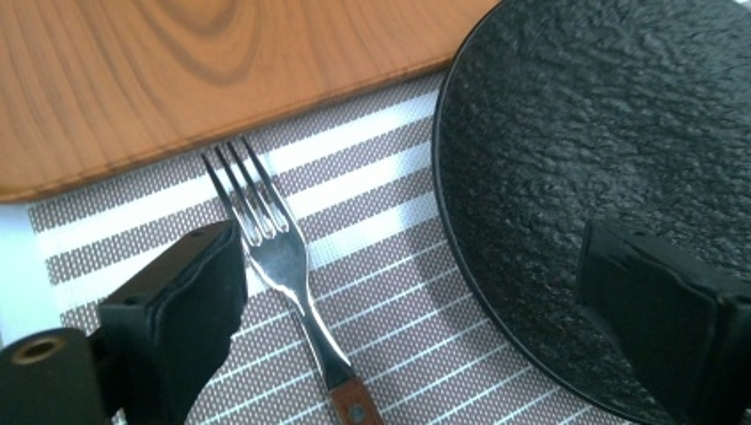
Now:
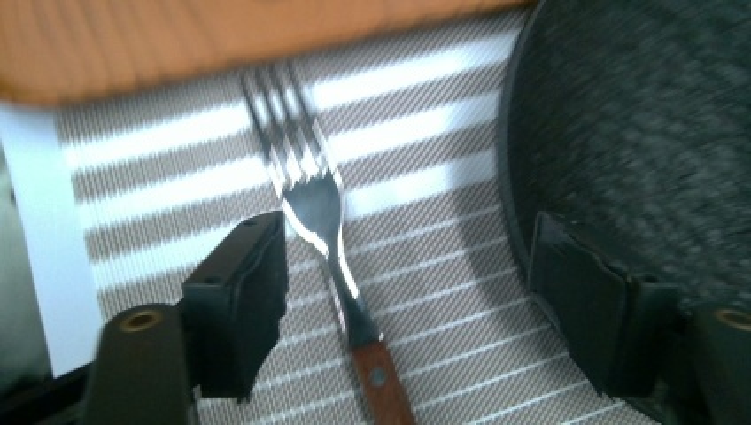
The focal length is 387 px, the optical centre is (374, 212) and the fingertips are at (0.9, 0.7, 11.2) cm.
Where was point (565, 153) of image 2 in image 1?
[497, 185]
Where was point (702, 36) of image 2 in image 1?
[590, 78]
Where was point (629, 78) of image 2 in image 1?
[538, 118]
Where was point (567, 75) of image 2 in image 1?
[487, 120]
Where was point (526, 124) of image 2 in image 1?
[458, 165]
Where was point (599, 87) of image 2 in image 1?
[515, 128]
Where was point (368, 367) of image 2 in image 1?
[346, 405]
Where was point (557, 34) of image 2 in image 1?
[471, 90]
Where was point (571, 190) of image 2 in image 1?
[508, 215]
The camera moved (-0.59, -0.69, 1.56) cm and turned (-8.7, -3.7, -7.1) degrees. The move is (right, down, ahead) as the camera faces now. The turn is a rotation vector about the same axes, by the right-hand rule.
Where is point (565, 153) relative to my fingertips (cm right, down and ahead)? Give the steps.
In image 1: (497, 185)
Lens distortion: small
Corrected for the turn = (497, 185) rotated by (8.7, 3.7, 7.1) degrees = (534, 142)
Disparity in x = 534 - 565 = -31 px
Pixels from centre = 534 - 374 = 160 px
Depth = (focal length * move right - pixels from centre * move ahead) / disparity = (387 * (-0.59) - 160 * 1.56) / (-31) = (-228.33 - 249.6) / (-31) = -477.93 / (-31) = 15.4 cm
Right of the camera = (x - centre x) * depth / focal length = (565 - 374) * 15.4 / 387 = 7.6 cm
Down from the camera = (y - centre y) * depth / focal length = (153 - 212) * 15.4 / 387 = -2.3 cm
From the fingertips = (right, down, depth) - fingertips = (7.6, -2.3, 15.4) - (0.9, 0.7, 11.2) = (6.7, -3.0, 4.2) cm
If I closed now, would that point be between the fingertips? no
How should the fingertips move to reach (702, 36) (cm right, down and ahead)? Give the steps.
In image 1: (590, 78)
Lens distortion: small
Corrected for the turn = (590, 78) rotated by (8.7, 3.7, 7.1) degrees = (660, 34)
Disparity in x = 660 - 702 = -42 px
Pixels from centre = 660 - 374 = 286 px
Depth = (focal length * move right - pixels from centre * move ahead) / disparity = (387 * (-0.59) - 286 * 1.56) / (-42) = (-228.33 - 446.16) / (-42) = -674.49 / (-42) = 16.1 cm
Right of the camera ≈ 13.8 cm
Down from the camera ≈ -7.4 cm
From the fingertips = (right, down, depth) - fingertips = (13.8, -7.4, 16.1) - (0.9, 0.7, 11.2) = (12.9, -8.1, 4.9) cm
If I closed now, would that point be between the fingertips? no
